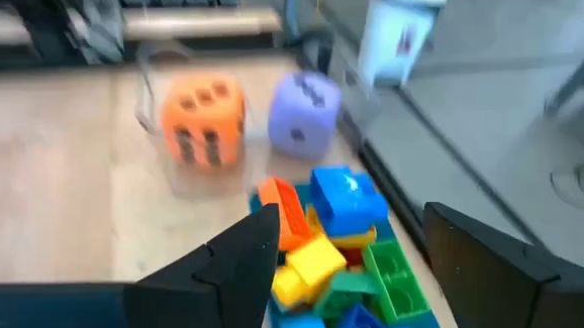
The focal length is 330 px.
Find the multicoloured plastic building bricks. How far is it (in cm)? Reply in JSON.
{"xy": [342, 203], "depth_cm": 27.7}
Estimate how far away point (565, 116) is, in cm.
228.4
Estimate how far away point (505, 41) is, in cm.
305.2
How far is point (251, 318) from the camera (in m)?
0.076
